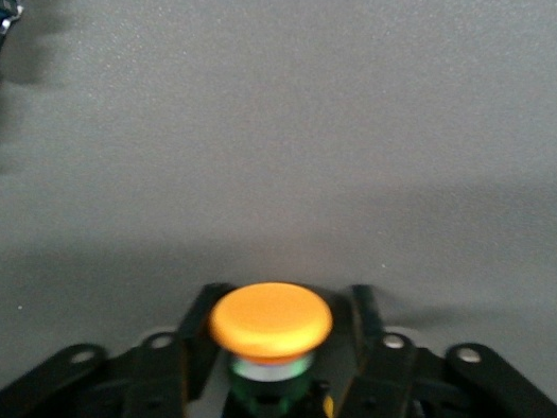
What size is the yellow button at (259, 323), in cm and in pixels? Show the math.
Actual size ≈ 4.0 cm
Endpoints: (210, 323), (331, 323)
Size in the image = 331 − 210 = 121 px
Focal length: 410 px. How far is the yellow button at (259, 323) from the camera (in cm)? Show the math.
Distance = focal length × actual size / size in the image = 410 × 4.0 / 121 = 13.6 cm
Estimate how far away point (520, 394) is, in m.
0.091
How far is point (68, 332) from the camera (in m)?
0.162
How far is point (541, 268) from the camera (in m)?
0.153
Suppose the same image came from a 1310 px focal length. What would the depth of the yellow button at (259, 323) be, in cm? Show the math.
Distance = focal length × actual size / size in the image = 1310 × 4.0 / 121 = 43.3 cm
